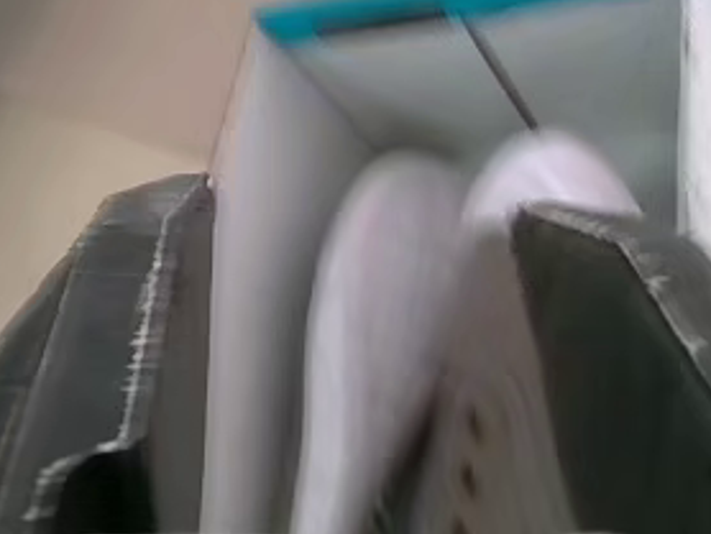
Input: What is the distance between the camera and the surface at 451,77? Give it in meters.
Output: approximately 0.32 meters
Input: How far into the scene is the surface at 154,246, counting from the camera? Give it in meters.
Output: approximately 0.08 meters
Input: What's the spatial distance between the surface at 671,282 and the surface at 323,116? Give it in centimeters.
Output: approximately 25 centimeters
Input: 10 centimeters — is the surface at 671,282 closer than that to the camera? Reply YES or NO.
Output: YES
